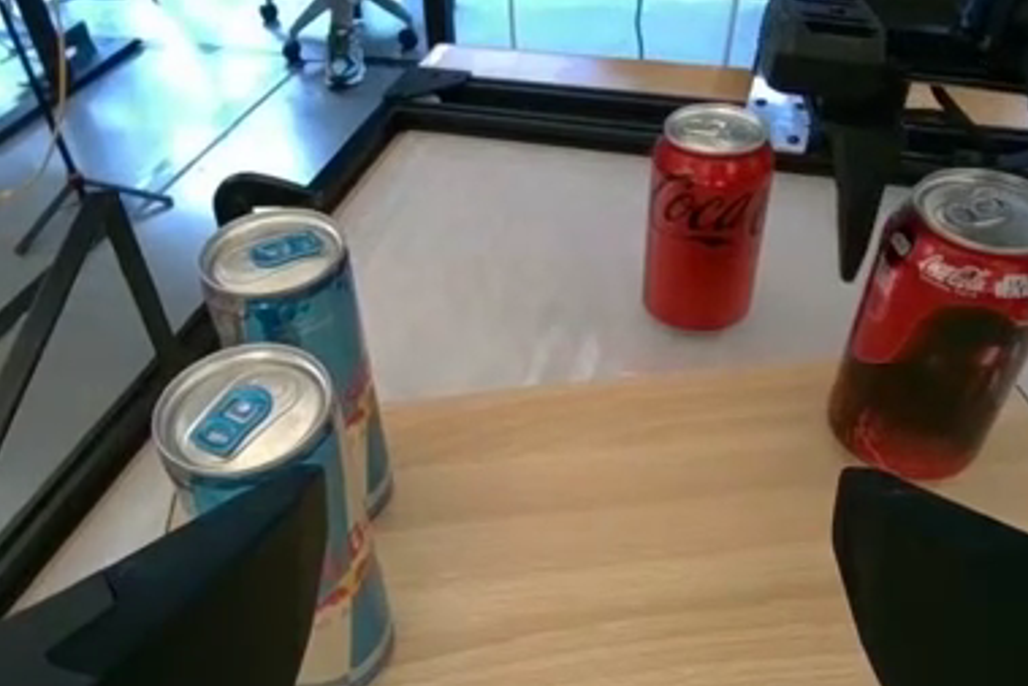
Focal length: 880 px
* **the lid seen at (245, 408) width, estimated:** 5.0 cm
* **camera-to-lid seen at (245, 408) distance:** 25.0 cm
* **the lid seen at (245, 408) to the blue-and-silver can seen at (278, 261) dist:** 7.1 cm
